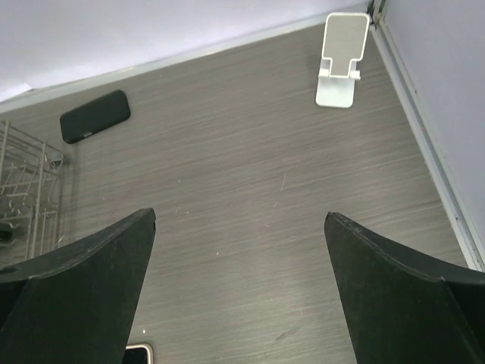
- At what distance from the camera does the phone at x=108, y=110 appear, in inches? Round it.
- 24 in
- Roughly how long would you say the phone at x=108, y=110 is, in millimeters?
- 154 mm
